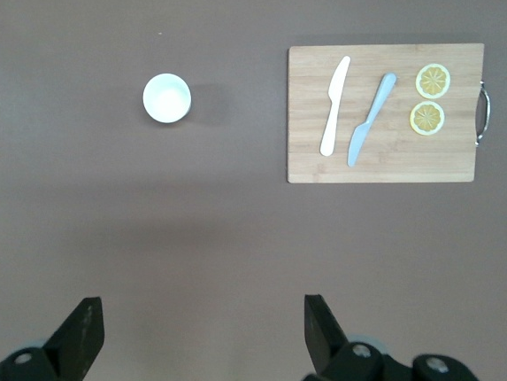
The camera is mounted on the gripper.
(1) Would pulling the wooden cutting board at (395, 155) to the left bring it closer to the centre of the photo?
Solution: Yes.
(2) Drag the white knife at (336, 84) horizontally toward the nearest side edge of the frame. Which of its sides is at the back, right or left?
Solution: Left.
